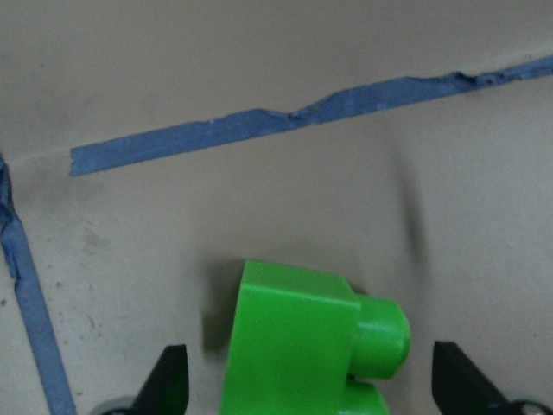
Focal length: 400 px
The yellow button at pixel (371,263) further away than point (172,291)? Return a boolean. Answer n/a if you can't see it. n/a
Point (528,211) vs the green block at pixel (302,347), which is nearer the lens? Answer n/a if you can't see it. the green block at pixel (302,347)
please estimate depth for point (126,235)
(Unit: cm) 15.2 cm
